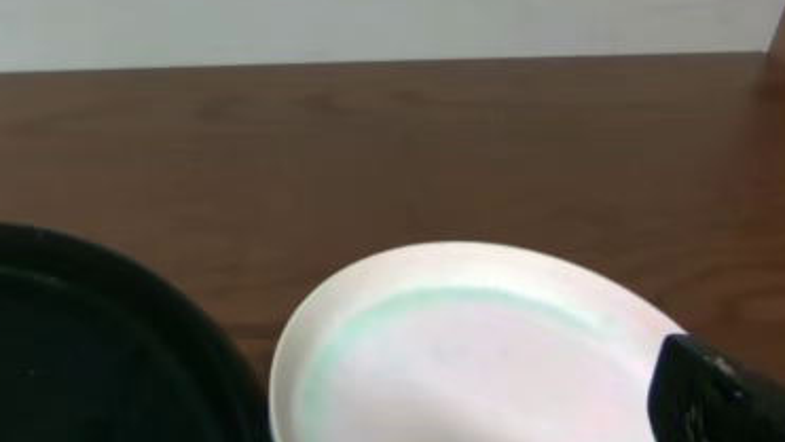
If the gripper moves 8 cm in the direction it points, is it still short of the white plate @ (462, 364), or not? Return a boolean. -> True
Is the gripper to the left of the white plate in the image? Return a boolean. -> True
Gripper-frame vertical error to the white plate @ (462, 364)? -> Down: 15.3 cm
